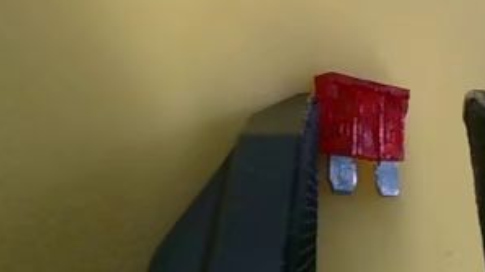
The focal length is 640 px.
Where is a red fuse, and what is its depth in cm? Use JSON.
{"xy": [362, 113], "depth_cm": 10.3}
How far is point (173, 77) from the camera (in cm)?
8.6
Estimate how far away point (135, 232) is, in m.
0.08
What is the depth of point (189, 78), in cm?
8.8
